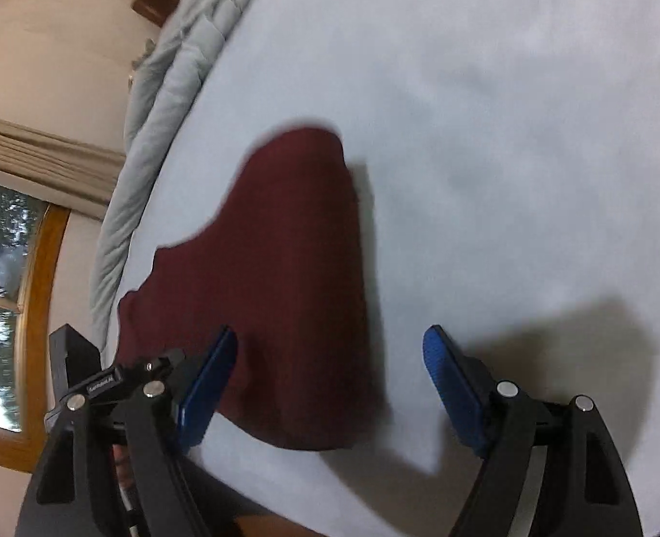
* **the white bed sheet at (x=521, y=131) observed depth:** 4.4 in
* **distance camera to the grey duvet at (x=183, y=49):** 25.4 in
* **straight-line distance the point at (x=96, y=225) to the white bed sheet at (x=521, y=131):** 65.9 in
